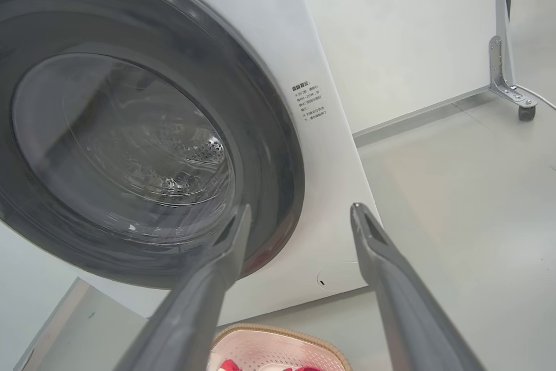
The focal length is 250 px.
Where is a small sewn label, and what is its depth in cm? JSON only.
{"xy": [308, 96], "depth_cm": 31.0}
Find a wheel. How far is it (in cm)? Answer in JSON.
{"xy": [525, 112], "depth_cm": 74.6}
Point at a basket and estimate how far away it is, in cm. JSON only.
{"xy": [266, 348], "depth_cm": 48.0}
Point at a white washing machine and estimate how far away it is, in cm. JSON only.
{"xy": [163, 119], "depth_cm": 35.5}
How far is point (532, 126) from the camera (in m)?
0.74
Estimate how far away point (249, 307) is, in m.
0.59
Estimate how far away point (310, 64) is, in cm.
29.0
